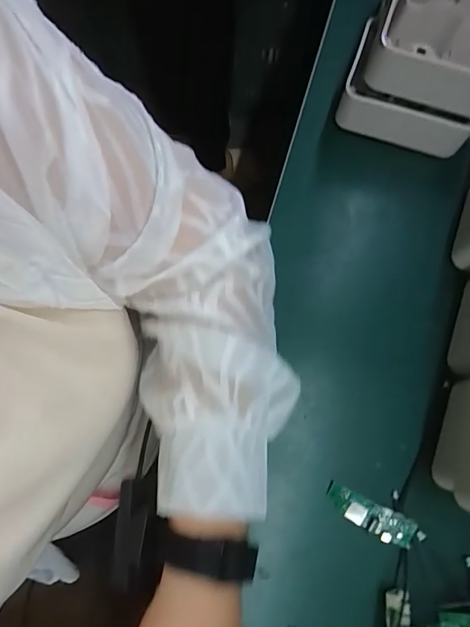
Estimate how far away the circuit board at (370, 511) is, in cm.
32.5
